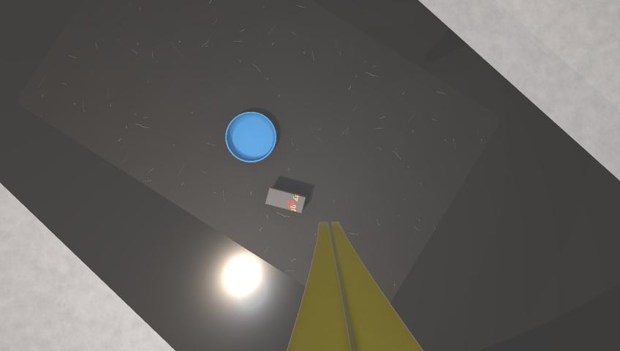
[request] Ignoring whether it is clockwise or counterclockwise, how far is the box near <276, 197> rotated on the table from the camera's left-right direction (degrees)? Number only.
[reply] 15
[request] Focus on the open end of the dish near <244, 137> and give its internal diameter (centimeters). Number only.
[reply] 8
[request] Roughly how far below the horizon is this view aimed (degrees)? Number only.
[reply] 88
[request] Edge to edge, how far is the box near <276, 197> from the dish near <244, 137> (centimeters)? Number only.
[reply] 5
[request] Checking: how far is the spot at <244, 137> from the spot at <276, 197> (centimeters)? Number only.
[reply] 11
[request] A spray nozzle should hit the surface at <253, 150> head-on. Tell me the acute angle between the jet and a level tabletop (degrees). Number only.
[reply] 90
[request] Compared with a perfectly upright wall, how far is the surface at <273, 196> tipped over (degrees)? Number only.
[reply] 90
